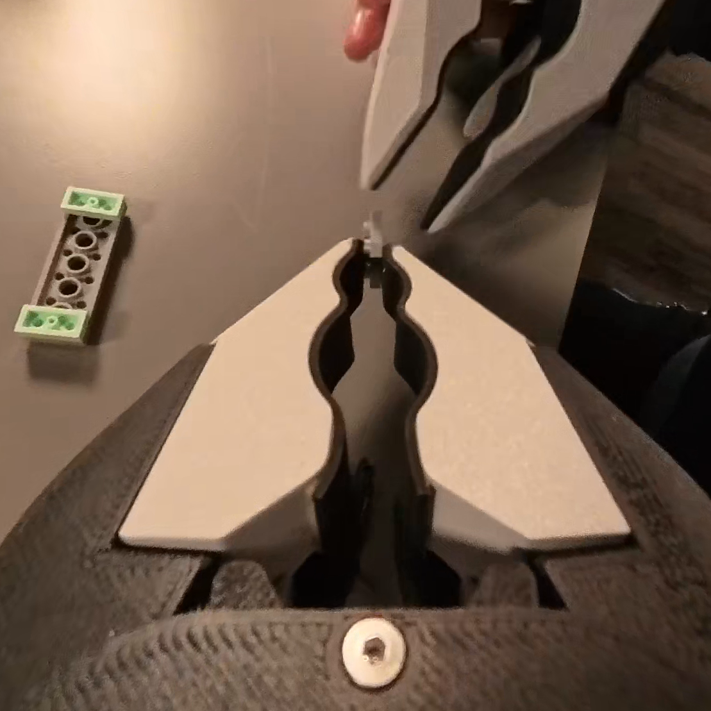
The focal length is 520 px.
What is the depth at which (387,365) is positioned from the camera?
0.168 meters

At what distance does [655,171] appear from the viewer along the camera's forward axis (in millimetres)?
1230

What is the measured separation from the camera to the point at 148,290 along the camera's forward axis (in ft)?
0.529

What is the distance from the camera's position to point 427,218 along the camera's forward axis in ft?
0.465

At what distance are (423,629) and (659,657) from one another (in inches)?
0.90

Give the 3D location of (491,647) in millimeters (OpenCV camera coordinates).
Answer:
(14, 28, 53)

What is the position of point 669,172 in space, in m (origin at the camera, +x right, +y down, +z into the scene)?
(0.806, -0.474, 1.239)

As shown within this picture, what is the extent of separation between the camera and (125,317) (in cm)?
15.7

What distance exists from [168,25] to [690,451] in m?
0.297

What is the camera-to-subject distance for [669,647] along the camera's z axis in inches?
2.22

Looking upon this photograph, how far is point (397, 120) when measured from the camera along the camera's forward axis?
0.127 metres

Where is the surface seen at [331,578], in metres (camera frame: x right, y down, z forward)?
(-0.006, 0.058, 0.145)

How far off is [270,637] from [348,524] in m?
0.097

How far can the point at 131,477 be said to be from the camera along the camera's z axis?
7.5 centimetres

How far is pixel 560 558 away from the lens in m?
0.065
